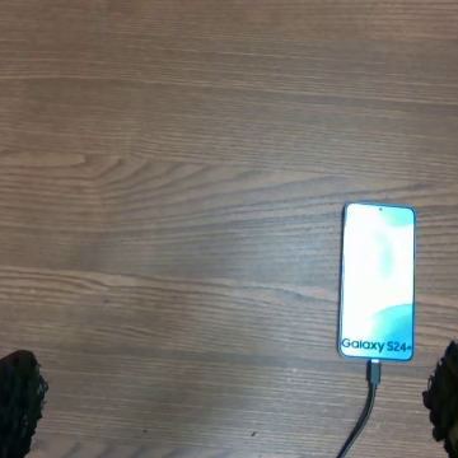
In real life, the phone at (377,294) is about 16 centimeters long.
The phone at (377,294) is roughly 7 centimeters across.
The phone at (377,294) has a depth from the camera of 42 centimeters.
